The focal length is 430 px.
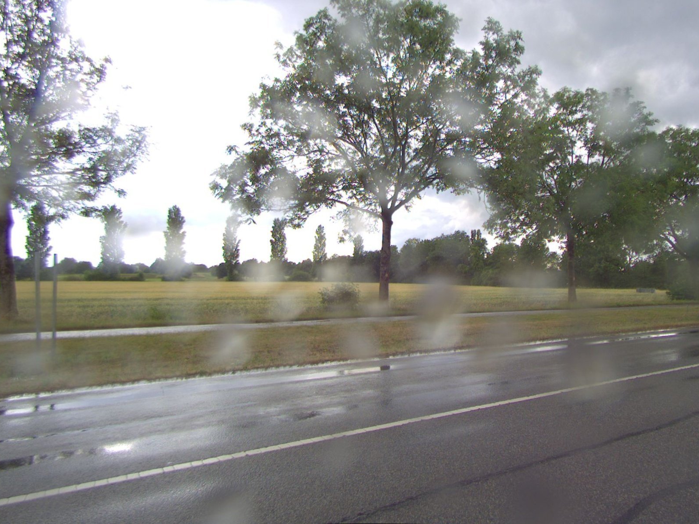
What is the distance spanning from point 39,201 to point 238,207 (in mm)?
6379

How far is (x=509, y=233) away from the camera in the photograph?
2938 centimetres

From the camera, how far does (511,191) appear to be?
15.3m

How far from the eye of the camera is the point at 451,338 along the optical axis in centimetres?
1035

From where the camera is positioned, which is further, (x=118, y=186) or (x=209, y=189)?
(x=118, y=186)

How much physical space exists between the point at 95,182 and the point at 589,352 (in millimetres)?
16181

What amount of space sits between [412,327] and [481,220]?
54.6 feet

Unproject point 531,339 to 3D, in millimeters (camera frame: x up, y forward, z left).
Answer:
(-1772, 9928, -4304)

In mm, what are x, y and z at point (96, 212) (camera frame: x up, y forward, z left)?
(1493, 14100, 7963)

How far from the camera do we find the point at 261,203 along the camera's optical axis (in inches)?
675

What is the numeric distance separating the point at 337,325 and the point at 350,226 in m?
10.9

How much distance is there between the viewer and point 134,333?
10956mm

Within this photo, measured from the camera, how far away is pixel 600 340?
9511mm

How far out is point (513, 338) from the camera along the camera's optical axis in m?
10.0

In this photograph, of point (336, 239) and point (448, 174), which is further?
point (336, 239)

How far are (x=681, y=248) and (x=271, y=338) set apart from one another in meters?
34.5

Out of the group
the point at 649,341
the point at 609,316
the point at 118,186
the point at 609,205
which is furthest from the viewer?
the point at 609,205

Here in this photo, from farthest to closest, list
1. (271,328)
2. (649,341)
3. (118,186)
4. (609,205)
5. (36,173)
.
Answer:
(609,205)
(118,186)
(36,173)
(271,328)
(649,341)

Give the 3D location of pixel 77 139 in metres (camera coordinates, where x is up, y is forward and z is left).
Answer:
(3.71, 14.06, 8.48)

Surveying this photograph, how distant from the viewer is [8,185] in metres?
11.8

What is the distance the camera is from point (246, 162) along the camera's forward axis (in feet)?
48.3

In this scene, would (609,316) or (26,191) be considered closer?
(26,191)

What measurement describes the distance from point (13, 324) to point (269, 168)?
851cm
